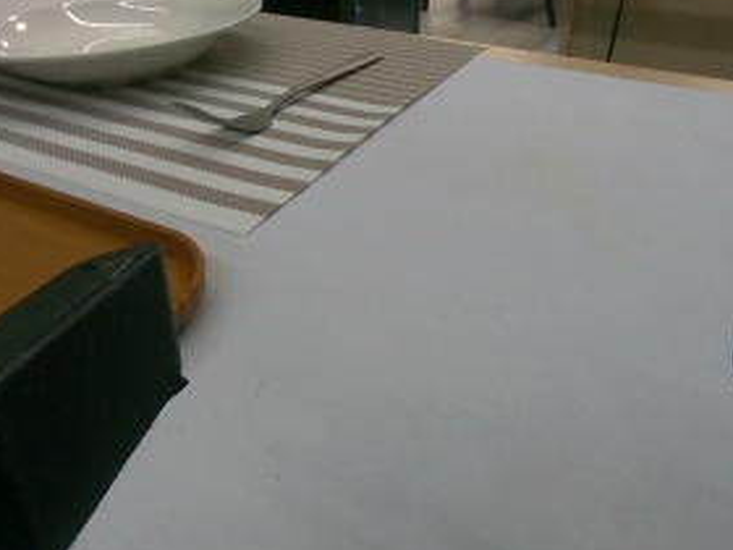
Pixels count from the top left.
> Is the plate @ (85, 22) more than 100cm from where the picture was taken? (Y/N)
N
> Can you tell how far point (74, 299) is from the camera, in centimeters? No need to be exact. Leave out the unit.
7
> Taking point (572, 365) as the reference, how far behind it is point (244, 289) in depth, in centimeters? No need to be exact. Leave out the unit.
4
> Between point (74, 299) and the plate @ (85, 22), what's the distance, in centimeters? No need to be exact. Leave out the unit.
47
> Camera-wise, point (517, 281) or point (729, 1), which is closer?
point (517, 281)
